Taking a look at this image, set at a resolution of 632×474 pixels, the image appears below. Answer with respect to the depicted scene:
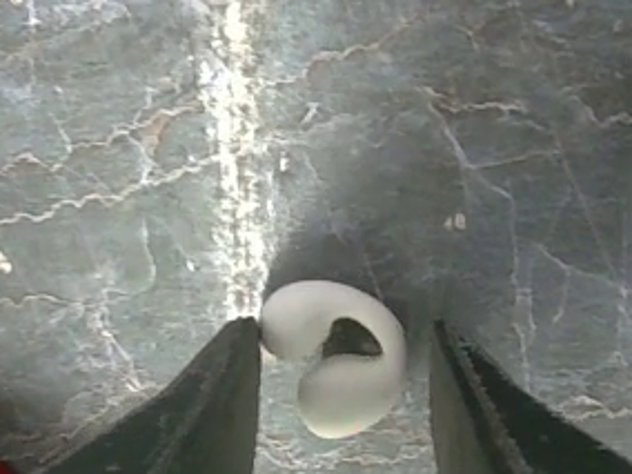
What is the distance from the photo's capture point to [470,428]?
9.7 centimetres

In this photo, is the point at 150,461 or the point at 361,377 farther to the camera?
the point at 361,377

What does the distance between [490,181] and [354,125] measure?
24mm

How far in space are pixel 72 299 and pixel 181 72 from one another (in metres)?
0.051

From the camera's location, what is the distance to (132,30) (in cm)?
14.4

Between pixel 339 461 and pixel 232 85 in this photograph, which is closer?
pixel 232 85

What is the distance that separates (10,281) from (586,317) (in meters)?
0.107

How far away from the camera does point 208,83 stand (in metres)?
0.144

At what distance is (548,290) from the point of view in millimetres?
144

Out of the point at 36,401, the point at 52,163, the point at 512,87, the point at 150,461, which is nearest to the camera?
the point at 150,461

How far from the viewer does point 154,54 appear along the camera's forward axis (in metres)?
0.145

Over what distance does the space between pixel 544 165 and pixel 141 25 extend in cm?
6.9

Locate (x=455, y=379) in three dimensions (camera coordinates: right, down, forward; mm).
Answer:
(18, 19, 114)

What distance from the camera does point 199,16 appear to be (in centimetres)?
14.0

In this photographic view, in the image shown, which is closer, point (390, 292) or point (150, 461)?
point (150, 461)

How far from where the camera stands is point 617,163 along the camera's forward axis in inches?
5.23

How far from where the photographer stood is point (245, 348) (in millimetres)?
134

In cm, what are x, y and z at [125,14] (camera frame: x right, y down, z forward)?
(-3.1, -3.7, 14.3)

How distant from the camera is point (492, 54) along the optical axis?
0.431 feet

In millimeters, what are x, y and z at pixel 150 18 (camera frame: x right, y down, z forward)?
(-27, -36, 143)

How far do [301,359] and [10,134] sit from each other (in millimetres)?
66

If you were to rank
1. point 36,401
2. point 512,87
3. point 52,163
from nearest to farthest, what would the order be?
point 512,87 < point 52,163 < point 36,401
